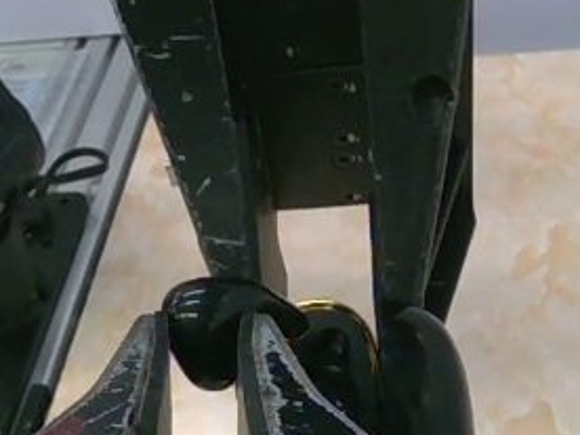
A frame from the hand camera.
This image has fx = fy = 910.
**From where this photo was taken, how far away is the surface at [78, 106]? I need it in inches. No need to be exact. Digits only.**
27

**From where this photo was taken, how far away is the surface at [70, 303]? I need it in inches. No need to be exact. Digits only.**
21

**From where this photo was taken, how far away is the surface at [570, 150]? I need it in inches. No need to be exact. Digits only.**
23

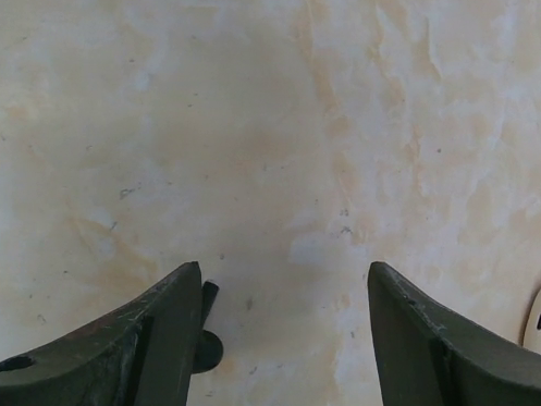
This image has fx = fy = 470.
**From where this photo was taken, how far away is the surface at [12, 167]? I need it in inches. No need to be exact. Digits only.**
6

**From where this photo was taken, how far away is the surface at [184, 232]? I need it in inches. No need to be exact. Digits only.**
7

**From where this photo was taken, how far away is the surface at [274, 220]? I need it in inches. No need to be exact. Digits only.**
7

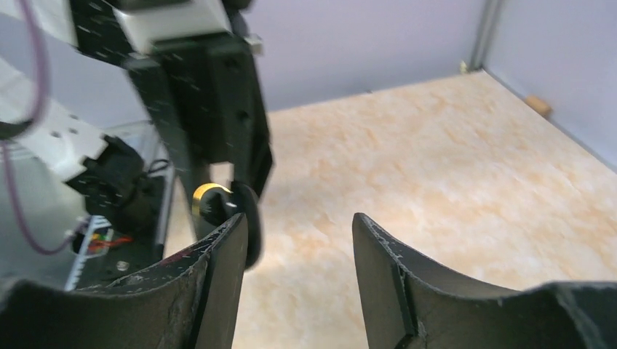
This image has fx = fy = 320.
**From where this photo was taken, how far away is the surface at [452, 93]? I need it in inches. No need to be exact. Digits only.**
27

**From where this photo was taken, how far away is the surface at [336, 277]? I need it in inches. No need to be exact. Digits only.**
16

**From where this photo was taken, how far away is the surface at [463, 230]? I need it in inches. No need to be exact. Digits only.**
17

